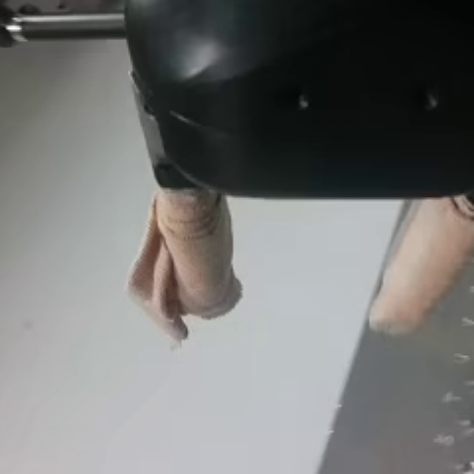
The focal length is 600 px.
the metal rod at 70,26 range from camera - 26.6 in
